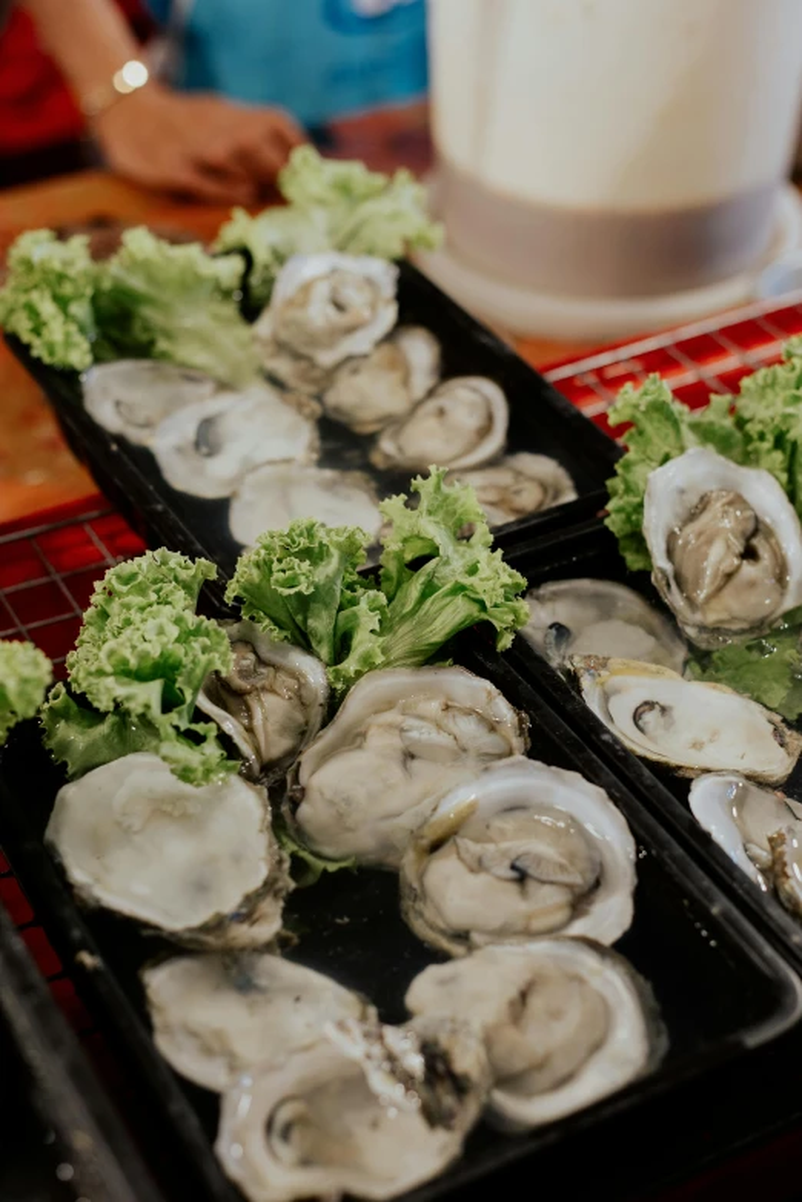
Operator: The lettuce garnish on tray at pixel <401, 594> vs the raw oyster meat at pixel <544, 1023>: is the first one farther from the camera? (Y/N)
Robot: Y
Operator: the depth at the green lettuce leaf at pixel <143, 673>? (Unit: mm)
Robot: Approximately 692 mm
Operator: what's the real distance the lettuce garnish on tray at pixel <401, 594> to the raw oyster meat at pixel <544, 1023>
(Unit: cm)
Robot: Approximately 19 cm
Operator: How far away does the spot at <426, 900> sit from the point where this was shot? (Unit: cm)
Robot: Approximately 68 cm
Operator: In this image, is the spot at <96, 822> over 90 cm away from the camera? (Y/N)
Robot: N
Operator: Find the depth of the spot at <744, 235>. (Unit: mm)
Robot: Approximately 1068 mm
